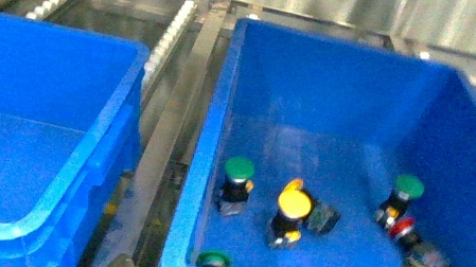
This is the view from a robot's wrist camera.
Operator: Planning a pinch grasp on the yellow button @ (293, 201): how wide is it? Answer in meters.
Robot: ~0.038 m.
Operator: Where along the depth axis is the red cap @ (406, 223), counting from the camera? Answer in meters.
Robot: ~0.579 m.
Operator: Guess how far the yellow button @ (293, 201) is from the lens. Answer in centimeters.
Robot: ~50.6 cm.
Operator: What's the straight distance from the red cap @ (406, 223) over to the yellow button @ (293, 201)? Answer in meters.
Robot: ~0.186 m.
